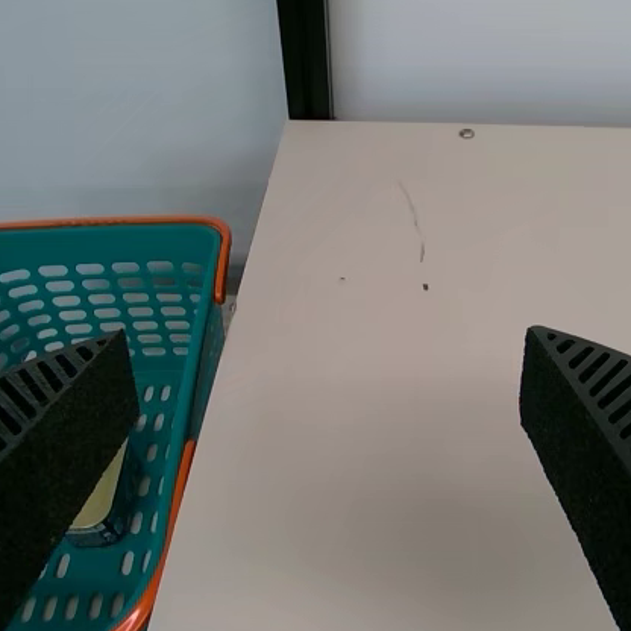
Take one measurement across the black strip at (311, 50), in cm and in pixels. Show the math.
True span: about 4.0 cm
Edge pixels: (282, 52), (328, 50)
Span in pixels = sqrt((328 - 282)^2 + (52 - 50)^2) = 46 px
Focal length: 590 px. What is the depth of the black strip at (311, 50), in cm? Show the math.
Distance from the camera = focal length * true span / span in pixels = 590 * 4.0 / 46 = 51.3 cm
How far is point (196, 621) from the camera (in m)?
0.268
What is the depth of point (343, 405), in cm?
34.7
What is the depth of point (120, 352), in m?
0.123
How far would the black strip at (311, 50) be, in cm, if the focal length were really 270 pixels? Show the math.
Distance from the camera = focal length * true span / span in pixels = 270 * 4.0 / 46 = 23.5 cm
